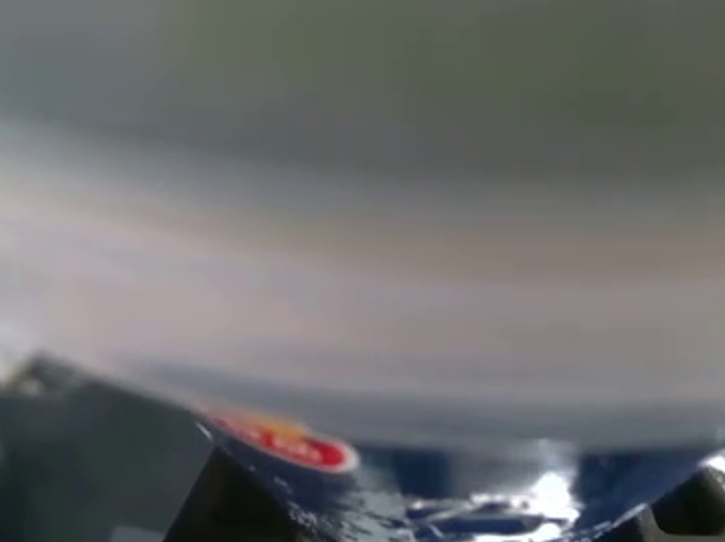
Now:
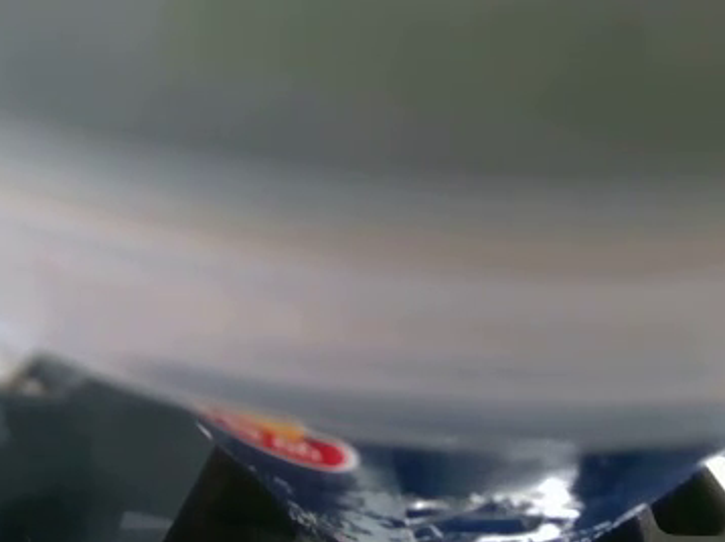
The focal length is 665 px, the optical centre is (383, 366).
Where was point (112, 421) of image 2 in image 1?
[52, 413]
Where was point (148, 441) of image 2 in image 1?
[88, 431]
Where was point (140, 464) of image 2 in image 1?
[81, 453]
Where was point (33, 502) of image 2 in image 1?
out of view
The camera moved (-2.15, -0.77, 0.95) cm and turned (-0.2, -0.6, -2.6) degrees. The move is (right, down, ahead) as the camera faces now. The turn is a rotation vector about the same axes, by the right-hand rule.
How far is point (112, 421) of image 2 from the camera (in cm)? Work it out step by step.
In image 1: (52, 413)
Lens distortion: small
Corrected for the turn = (52, 413) rotated by (0.2, 0.6, 2.6) degrees = (59, 396)
Shift in x = 59 − 112 = -53 px
Pixels from centre = 59 − 383 = -324 px
Depth = (focal length × move right − pixels from centre × move ahead) ÷ shift = (665 × (-2.15) − (-324) × 0.95) ÷ (-53) = (-1429.75 − (-307.8)) ÷ (-53) = -1121.95 ÷ (-53) = 21.2 cm
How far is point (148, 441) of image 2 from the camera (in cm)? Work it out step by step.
In image 1: (88, 431)
Lens distortion: small
Corrected for the turn = (88, 431) rotated by (0.2, 0.6, 2.6) degrees = (94, 415)
Shift in x = 94 − 148 = -54 px
Pixels from centre = 94 − 383 = -289 px
Depth = (focal length × move right − pixels from centre × move ahead) ÷ shift = (665 × (-2.15) − (-289) × 0.95) ÷ (-54) = (-1429.75 − (-274.55)) ÷ (-54) = -1155.2 ÷ (-54) = 21.4 cm
